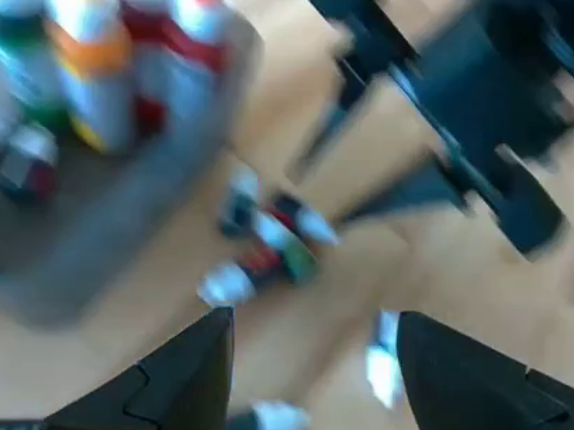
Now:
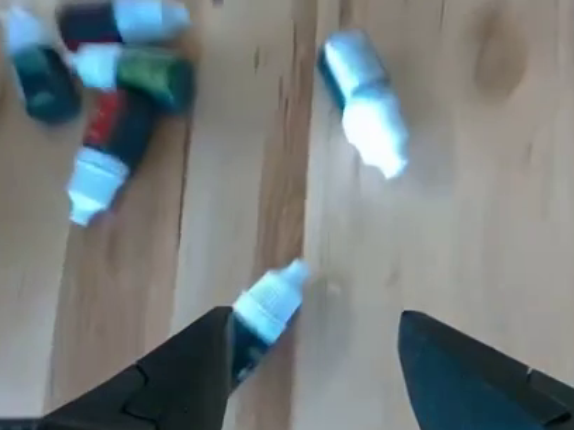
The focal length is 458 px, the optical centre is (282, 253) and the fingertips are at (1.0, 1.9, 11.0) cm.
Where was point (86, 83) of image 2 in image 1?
[259, 232]
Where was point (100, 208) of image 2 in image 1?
[220, 298]
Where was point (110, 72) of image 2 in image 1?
[277, 239]
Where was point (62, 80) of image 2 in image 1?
[244, 221]
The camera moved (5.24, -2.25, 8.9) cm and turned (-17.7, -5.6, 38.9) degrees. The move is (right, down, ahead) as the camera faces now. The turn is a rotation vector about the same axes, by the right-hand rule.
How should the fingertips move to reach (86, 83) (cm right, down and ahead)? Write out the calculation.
In image 1: (259, 232)
Lens distortion: small
With the camera's turn undone = (259, 232) rotated by (17.7, 5.6, -38.9) degrees = (244, 100)
Shift in x = 244 - 86 = 158 px
Pixels from centre = 244 - 282 = -38 px
Depth = (focal length * move right - pixels from centre * move ahead) / shift = (458 * 5.24 - (-38) * 8.9) / 158 = (2399.92 - (-338.2)) / 158 = 2738.12 / 158 = 17.3 cm
Right of the camera = (x - centre x) * depth / focal length = (86 - 282) * 17.3 / 458 = -7.4 cm
Down from the camera = (y - centre y) * depth / focal length = (83 - 253) * 17.3 / 458 = -6.4 cm
Offset = (right, down, depth) - fingertips = (-7.4, -6.4, 17.3) - (1.0, 1.9, 11.0) = (-8.4, -8.3, 6.3) cm
Between the fingers? no
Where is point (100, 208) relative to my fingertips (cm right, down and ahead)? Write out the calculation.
In image 1: (220, 298)
Lens distortion: small
With the camera's turn undone = (220, 298) rotated by (17.7, 5.6, -38.9) degrees = (257, 180)
Shift in x = 257 - 100 = 157 px
Pixels from centre = 257 - 282 = -25 px
Depth = (focal length * move right - pixels from centre * move ahead) / shift = (458 * 5.24 - (-25) * 8.9) / 157 = (2399.92 - (-222.5)) / 157 = 2622.42 / 157 = 16.7 cm
Right of the camera = (x - centre x) * depth / focal length = (100 - 282) * 16.7 / 458 = -6.6 cm
Down from the camera = (y - centre y) * depth / focal length = (208 - 253) * 16.7 / 458 = -1.6 cm
Offset = (right, down, depth) - fingertips = (-6.6, -1.6, 16.7) - (1.0, 1.9, 11.0) = (-7.6, -3.5, 5.7) cm
Between the fingers? no
